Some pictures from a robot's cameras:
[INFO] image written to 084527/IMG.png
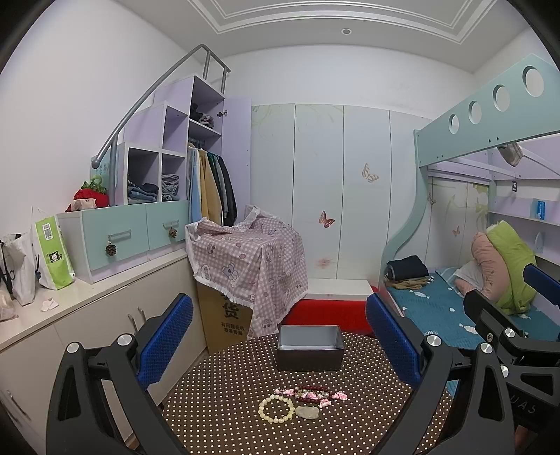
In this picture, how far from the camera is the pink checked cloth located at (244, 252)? roughly 3.5 ft
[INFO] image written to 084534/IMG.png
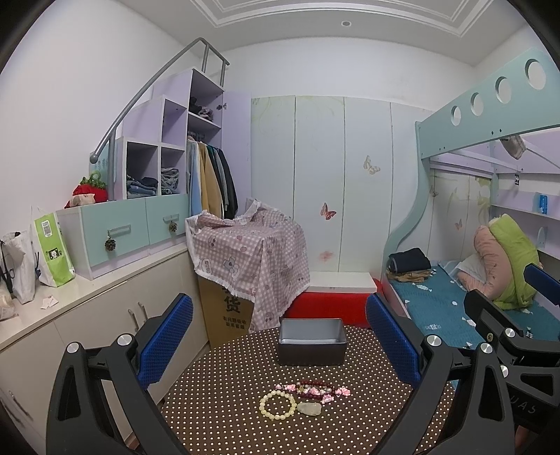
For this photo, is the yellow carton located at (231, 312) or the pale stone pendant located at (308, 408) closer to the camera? the pale stone pendant
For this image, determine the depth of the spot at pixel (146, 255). roughly 3.1 ft
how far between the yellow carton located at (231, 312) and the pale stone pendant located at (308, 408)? roughly 3.2 ft
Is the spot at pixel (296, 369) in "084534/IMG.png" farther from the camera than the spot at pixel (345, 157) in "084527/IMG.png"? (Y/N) N
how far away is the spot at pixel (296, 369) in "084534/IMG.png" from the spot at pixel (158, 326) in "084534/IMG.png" roughly 1.4 ft
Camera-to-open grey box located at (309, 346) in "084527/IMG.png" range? roughly 1.3 ft
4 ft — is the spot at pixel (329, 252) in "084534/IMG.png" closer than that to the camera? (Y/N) N
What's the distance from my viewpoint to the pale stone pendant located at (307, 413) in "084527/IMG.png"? roughly 0.9 ft
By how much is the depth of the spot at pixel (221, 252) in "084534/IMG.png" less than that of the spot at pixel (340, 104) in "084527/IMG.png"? 1.4 ft
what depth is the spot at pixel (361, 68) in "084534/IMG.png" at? roughly 4.6 ft
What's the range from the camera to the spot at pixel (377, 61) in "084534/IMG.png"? roughly 4.4 ft
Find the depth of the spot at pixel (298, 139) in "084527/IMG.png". roughly 5.4 ft
